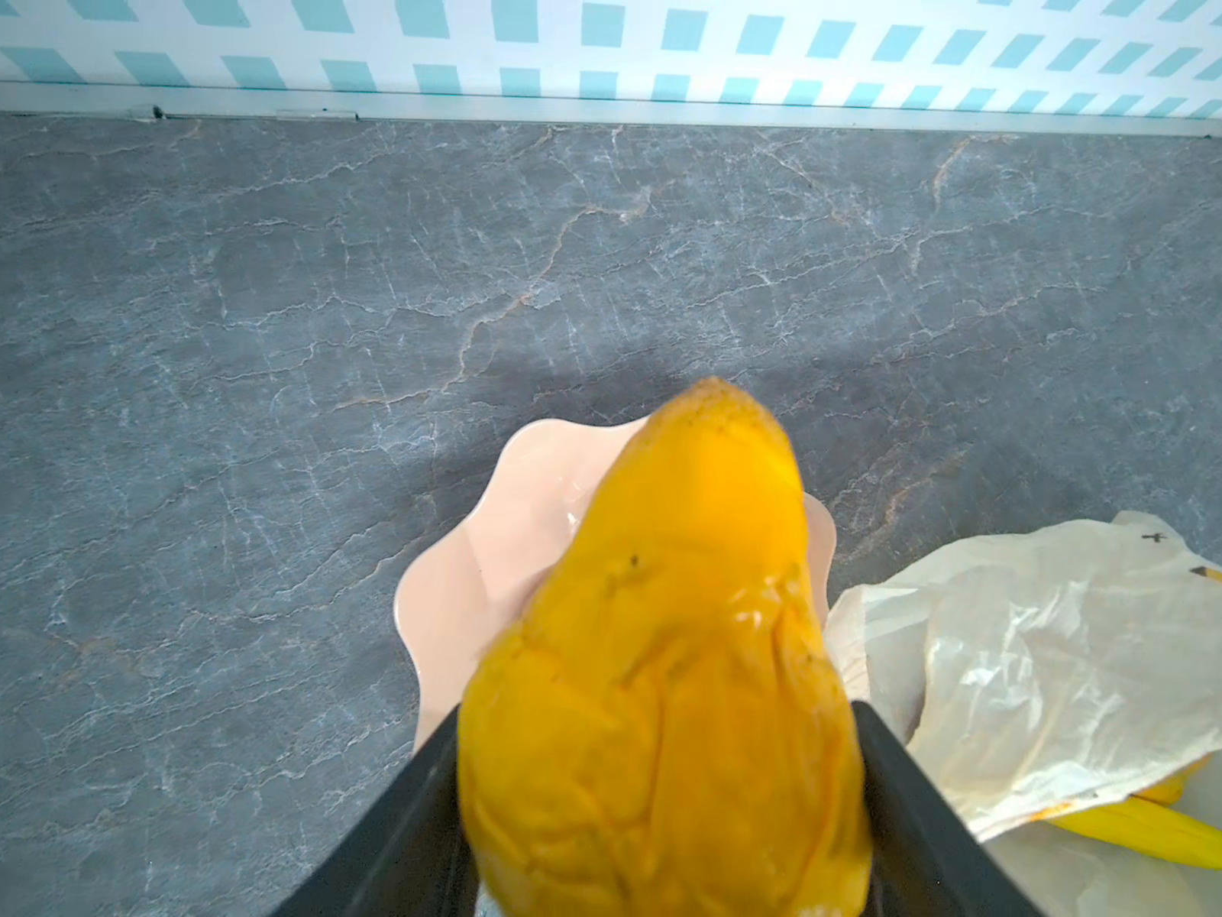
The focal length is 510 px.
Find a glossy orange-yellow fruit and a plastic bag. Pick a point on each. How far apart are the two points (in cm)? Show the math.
Glossy orange-yellow fruit: at (660, 756), depth ≈ 6.3 cm
Plastic bag: at (1067, 657), depth ≈ 19.9 cm
Difference across the image ≈ 16.3 cm
Depth difference = 19.9 - 6.3 = 13.6 cm
Total distance = √(difference across the image² + depth difference²) = √(16.3² + 13.6²) = 21.2 cm
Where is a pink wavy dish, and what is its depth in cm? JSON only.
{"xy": [466, 587], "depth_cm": 28.1}
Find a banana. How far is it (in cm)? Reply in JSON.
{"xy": [1143, 826], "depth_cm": 35.1}
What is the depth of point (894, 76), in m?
0.448
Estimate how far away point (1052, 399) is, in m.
0.435
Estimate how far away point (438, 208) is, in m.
0.357
